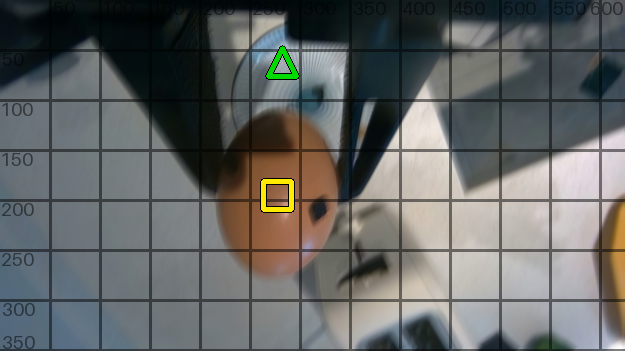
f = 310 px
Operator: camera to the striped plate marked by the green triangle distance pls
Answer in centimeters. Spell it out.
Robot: Thirty-seven centimetres
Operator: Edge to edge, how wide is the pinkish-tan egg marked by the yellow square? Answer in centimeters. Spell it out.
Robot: Four centimetres
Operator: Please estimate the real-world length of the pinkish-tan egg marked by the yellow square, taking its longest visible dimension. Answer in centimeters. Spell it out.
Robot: Six centimetres
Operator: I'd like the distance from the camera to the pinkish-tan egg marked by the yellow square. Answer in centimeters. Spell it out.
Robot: Nine centimetres
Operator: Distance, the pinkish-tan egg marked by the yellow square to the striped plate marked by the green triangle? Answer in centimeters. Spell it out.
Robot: Thirty-two centimetres
